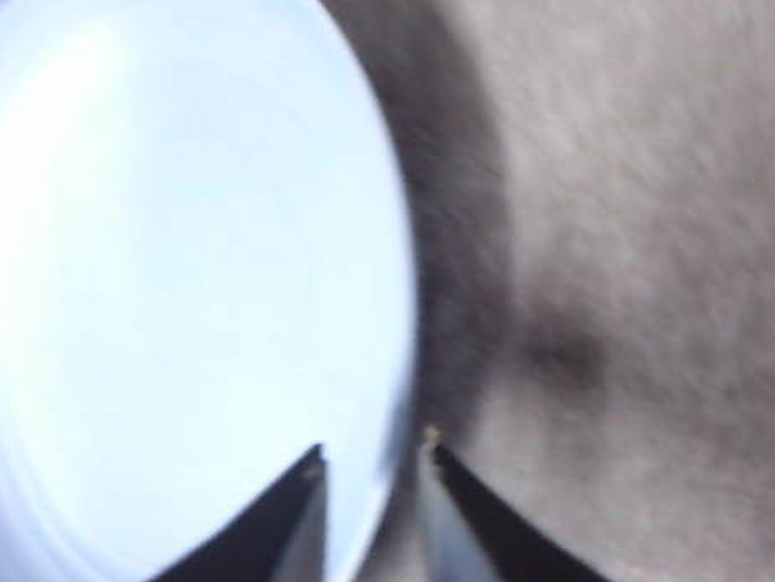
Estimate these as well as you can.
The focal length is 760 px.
Query: Work out how far the gripper fingertips are from the blue plate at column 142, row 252. [centimetres]
Result: ~12.0 cm
